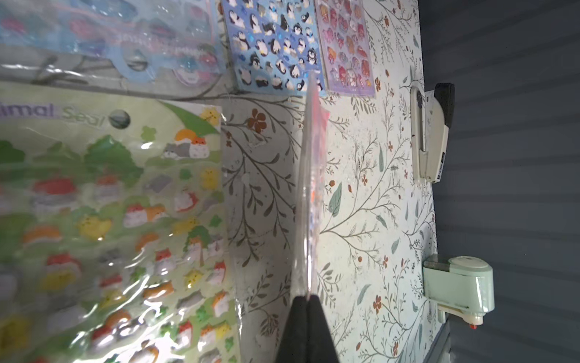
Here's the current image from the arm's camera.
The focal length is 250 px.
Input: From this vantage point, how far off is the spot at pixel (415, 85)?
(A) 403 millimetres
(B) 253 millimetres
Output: A
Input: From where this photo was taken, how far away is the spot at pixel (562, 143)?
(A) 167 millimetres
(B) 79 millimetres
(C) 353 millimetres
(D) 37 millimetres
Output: C
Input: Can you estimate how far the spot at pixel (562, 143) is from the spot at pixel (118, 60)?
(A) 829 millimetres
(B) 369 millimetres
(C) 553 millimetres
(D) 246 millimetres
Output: C
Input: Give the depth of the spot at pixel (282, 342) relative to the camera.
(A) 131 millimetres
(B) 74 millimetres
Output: B
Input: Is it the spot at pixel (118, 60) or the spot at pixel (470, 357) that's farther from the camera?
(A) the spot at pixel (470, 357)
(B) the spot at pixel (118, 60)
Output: A
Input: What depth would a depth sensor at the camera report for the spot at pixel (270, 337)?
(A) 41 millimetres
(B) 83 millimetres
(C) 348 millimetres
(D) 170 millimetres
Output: D
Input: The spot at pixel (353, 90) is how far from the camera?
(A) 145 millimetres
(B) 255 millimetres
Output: B
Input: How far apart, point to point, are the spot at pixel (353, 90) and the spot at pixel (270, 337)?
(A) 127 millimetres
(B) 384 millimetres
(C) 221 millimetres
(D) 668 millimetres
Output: C
